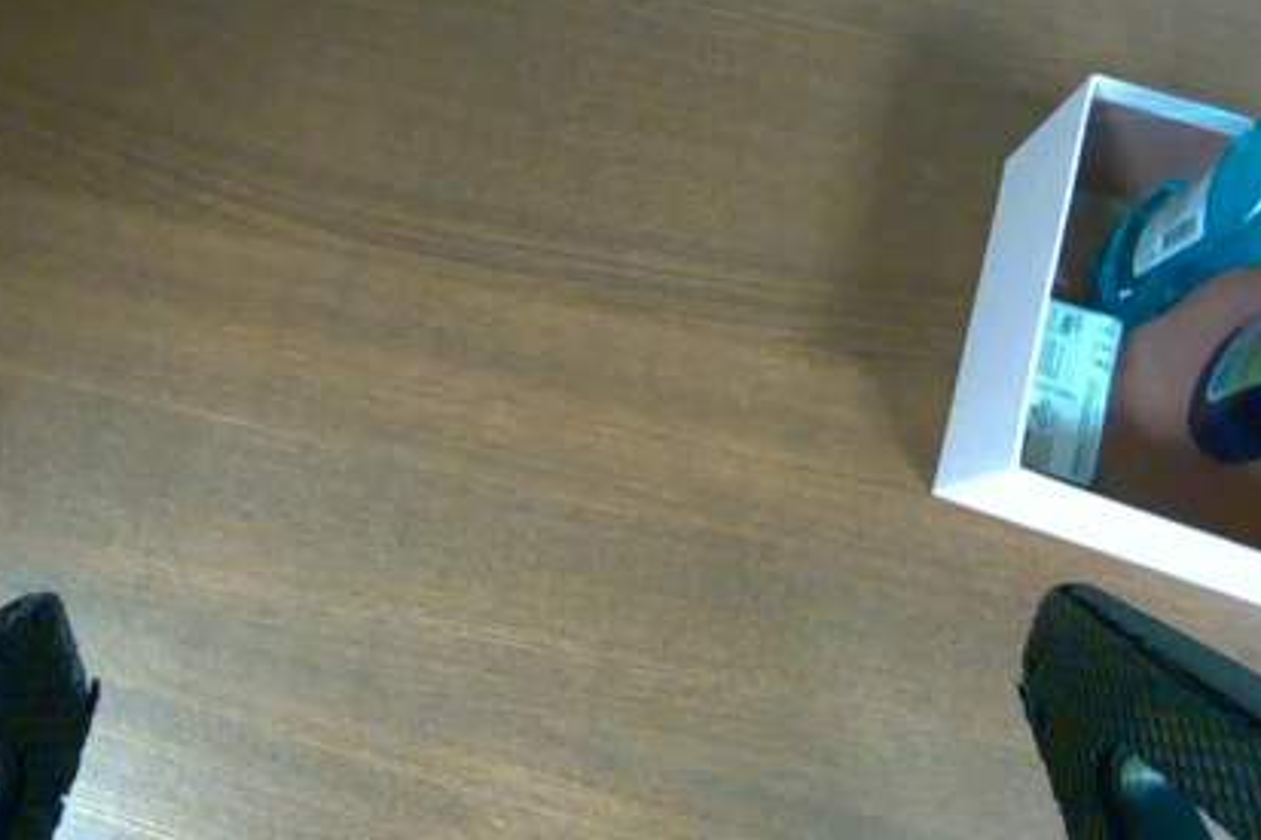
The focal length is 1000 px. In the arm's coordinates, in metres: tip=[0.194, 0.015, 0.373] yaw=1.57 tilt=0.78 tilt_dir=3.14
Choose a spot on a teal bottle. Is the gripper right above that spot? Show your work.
Teal bottle: pixel (1219, 224)
Spot straight below the gripper: (565, 630)
Error right in the image ≈ 0.272 m
Error up in the image ≈ 0.163 m
Image right, in the arm's axes = (cos(yaw), sin(yaw)) = (cos(1.57), sin(1.57)) = (0.001, 1.000)
Image up, in the arm's axes = (-sin(yaw), cos(yaw)) = (-1.000, 0.001)
Move = error right * image right + error up * image up = 0.272 * (0.001, 1.000) + 0.163 * (-1.000, 0.001) = (-0.163, 0.272) m
New position = tip + move = (0.194, 0.015) + (-0.163, 0.272) = (0.031, 0.287) m
Distance to move = sqrt((-0.163)^2 + 0.272^2) = 0.317 m
Lined up (within 0.02 m)? 0.317 >= 0.02, so no
